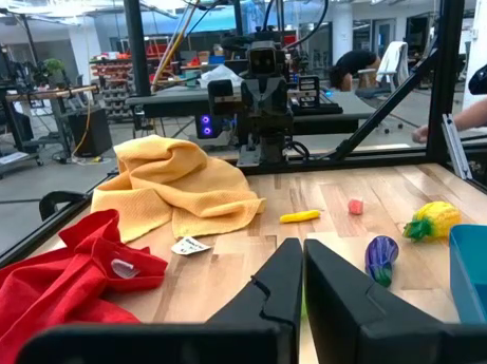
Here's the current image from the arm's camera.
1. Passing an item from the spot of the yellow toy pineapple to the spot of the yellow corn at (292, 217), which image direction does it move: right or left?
left
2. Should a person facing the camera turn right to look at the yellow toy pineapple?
no
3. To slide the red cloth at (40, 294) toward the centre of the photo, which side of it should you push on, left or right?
left
